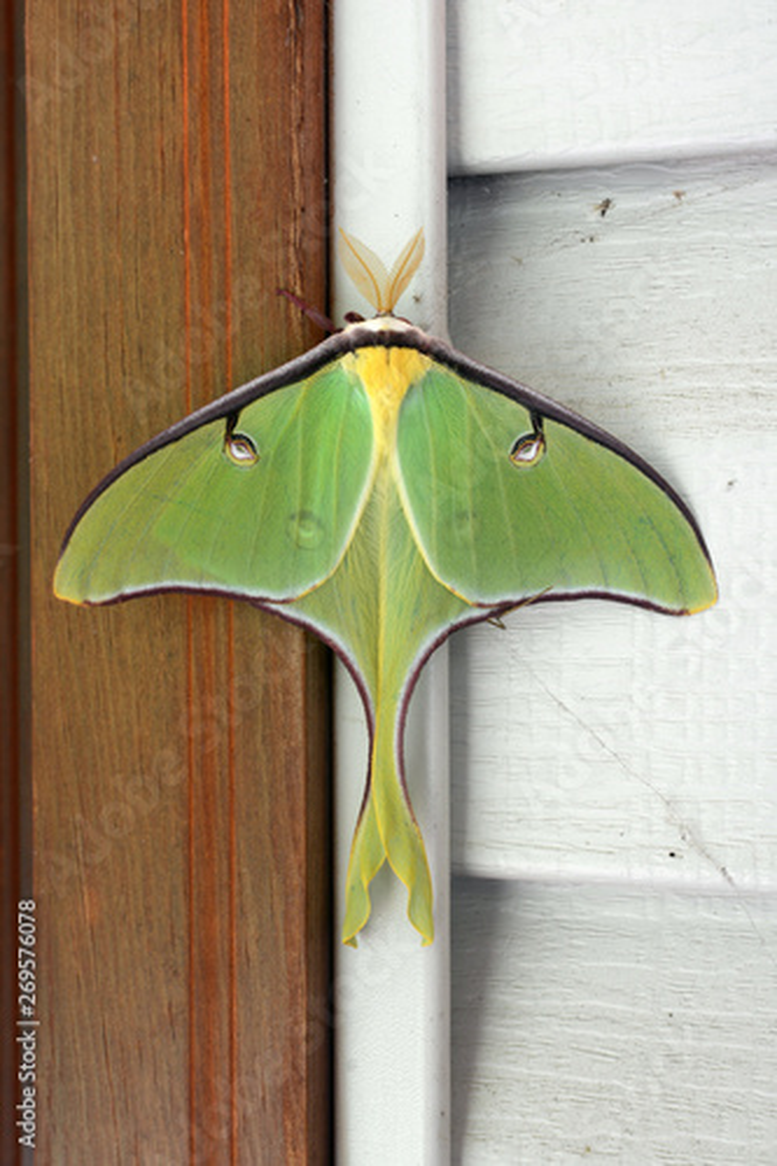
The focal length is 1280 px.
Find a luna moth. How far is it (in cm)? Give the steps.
Location: (383, 525)
Endpoints: (82, 511), (698, 539)
Apparent size = sqrt((698 - 82)^2 + (539 - 511)^2) = 617 px
Actual size ≈ 9.4 cm
Distance = focal length * actual size / apparent size = 1280 * 9.4 / 617 = 19.5 cm
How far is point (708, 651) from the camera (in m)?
0.203
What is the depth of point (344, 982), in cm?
21.0
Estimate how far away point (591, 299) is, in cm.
20.8
